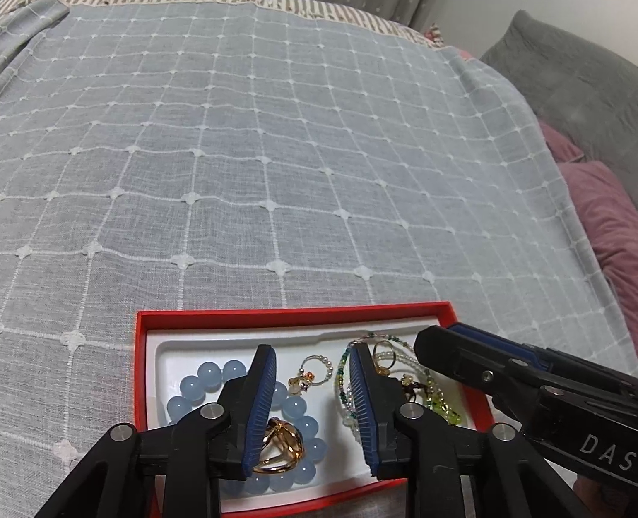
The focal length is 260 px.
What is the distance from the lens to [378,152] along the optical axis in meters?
0.42

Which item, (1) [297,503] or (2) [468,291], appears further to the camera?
(2) [468,291]

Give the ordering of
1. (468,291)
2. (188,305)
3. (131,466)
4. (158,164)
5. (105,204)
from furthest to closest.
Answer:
(468,291), (158,164), (105,204), (188,305), (131,466)

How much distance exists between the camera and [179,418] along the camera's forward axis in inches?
4.23

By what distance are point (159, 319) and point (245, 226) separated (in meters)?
0.13

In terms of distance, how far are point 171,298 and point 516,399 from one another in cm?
19.7

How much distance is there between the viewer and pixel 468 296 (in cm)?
27.9

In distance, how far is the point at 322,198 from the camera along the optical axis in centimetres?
29.9

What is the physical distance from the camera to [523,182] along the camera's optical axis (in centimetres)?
49.8

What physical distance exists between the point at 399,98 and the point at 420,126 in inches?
3.04

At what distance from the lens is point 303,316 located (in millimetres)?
147

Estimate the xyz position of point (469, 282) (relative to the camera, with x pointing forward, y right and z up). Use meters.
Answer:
(0.293, 0.160, -0.024)

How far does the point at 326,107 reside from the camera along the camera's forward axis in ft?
1.54

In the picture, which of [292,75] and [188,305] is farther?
[292,75]

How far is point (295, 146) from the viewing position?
0.35 m

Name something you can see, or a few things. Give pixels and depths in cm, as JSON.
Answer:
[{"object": "white stitched grid", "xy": [274, 156], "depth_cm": 32.2}]

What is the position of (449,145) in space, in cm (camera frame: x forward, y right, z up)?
(52.6, 25.5, 22.3)

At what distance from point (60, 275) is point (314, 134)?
0.35m
